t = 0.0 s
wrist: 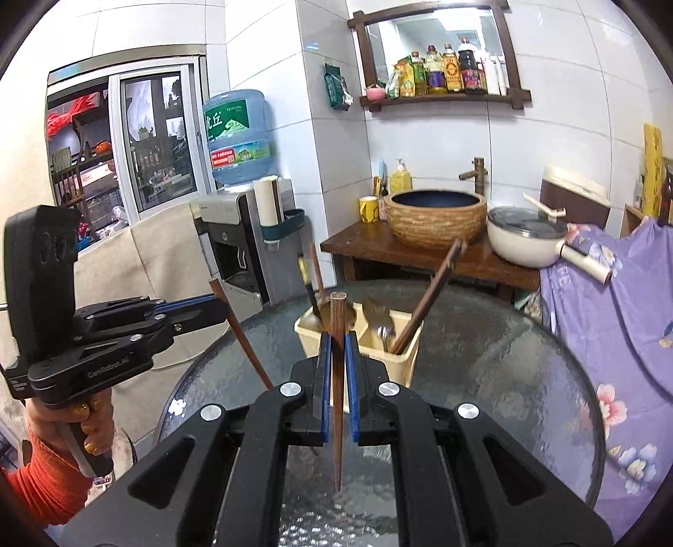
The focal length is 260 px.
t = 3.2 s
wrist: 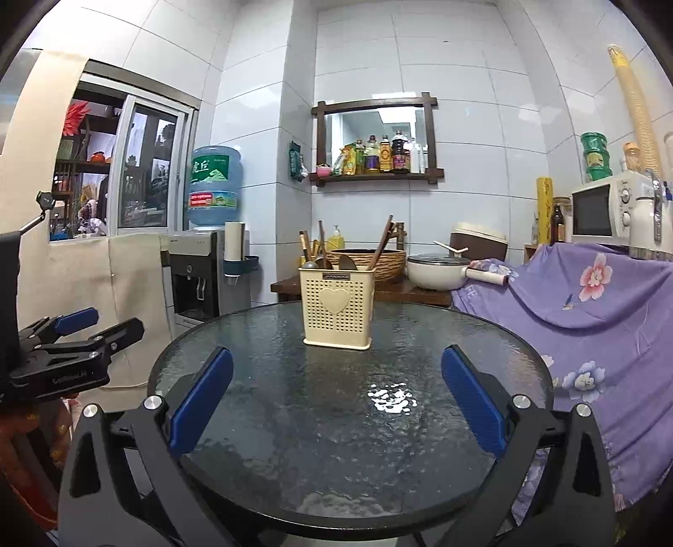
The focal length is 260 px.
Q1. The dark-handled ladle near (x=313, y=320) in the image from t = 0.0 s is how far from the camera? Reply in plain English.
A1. It's roughly 31.3 centimetres from the lens.

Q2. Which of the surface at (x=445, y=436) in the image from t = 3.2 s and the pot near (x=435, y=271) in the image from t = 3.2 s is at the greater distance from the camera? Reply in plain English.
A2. Probably the pot near (x=435, y=271) in the image from t = 3.2 s.

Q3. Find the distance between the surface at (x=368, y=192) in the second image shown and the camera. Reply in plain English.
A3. 144.8 centimetres or so.

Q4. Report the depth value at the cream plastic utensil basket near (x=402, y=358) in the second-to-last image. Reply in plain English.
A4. The camera is 24.4 centimetres from the cream plastic utensil basket near (x=402, y=358) in the second-to-last image.

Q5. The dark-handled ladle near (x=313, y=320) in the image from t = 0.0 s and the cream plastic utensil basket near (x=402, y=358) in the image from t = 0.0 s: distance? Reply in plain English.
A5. Roughly 11.9 centimetres.

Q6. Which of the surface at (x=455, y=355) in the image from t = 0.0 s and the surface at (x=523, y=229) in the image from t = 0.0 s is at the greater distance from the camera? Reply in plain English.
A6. The surface at (x=523, y=229) in the image from t = 0.0 s is deeper.

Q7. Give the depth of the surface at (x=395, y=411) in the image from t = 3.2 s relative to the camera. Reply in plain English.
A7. 29.6 centimetres or so.

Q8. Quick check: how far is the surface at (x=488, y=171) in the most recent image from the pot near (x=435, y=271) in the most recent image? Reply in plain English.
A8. roughly 78.4 centimetres

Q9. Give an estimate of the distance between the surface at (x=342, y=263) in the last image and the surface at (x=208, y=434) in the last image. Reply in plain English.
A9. approx 40.0 centimetres

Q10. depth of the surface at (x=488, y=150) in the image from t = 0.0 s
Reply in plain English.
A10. Depth: 86.3 centimetres.

